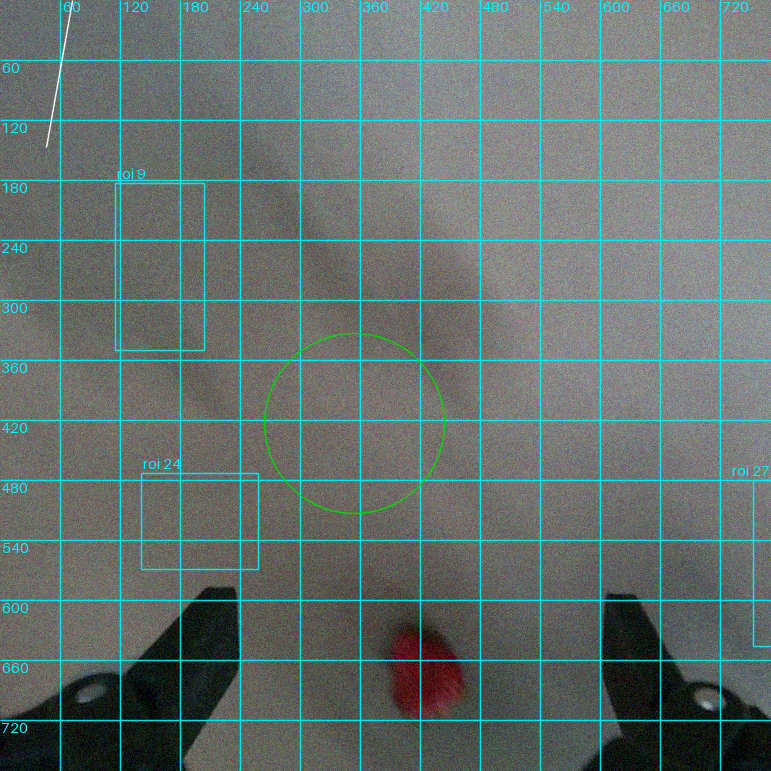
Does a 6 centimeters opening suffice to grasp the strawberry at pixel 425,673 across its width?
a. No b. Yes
b

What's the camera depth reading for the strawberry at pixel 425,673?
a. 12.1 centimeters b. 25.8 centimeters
b

